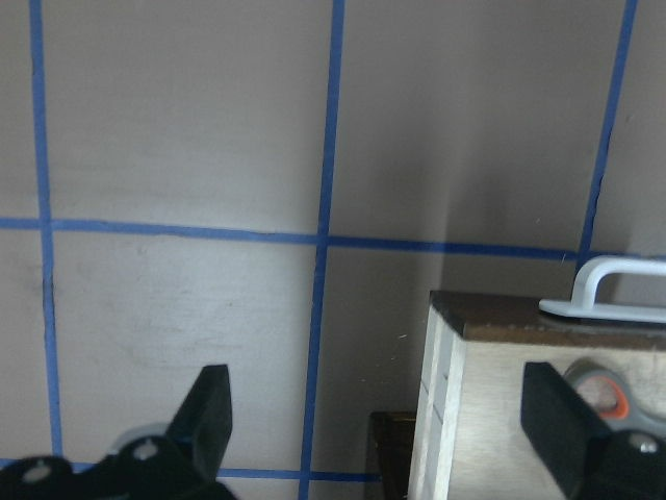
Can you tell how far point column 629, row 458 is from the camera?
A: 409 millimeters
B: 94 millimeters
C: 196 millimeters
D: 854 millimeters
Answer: B: 94 millimeters
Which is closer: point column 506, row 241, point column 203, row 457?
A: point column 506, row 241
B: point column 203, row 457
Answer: B: point column 203, row 457
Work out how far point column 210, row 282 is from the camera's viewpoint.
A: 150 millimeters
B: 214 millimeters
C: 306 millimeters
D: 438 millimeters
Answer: D: 438 millimeters
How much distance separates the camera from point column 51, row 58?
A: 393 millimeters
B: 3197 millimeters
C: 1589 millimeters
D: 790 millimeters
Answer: A: 393 millimeters
